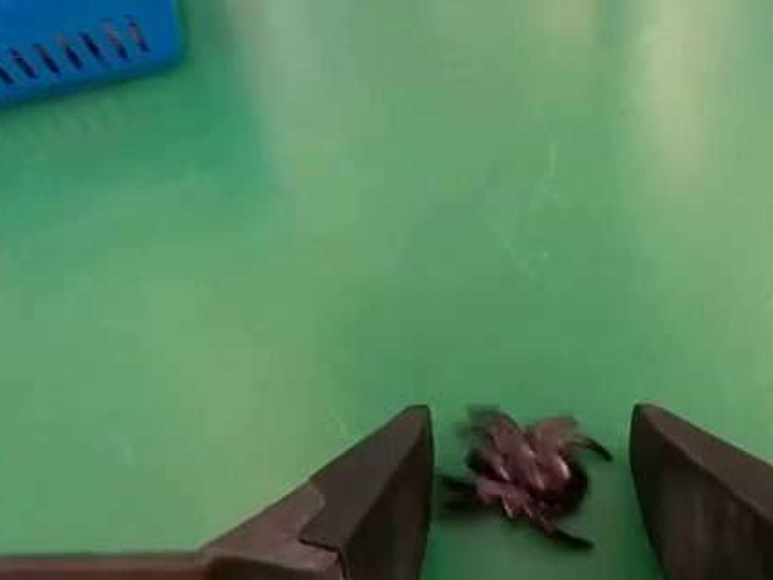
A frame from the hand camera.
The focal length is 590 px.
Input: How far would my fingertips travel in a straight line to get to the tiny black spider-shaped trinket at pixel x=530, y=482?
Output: approx 0.009 m
